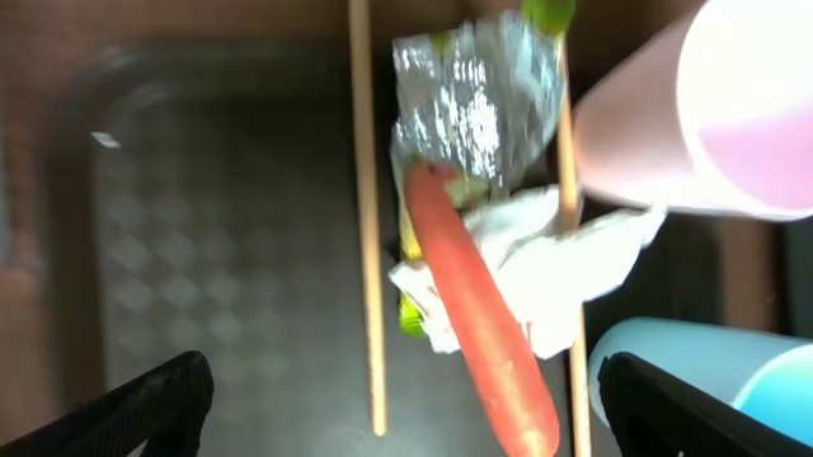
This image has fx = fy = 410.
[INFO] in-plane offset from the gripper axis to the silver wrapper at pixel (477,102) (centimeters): right 3 / up 4
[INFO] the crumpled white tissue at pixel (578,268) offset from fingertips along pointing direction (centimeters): 8
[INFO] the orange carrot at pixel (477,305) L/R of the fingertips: right
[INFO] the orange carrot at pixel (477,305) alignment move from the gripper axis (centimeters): right 3 / down 3
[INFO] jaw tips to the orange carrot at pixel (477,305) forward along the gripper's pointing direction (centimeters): 7
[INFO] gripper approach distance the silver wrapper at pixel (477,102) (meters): 0.11
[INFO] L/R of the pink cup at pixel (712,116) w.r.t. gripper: right
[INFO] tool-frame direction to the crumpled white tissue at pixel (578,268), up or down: down
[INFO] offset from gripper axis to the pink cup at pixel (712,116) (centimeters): right 13 / up 4
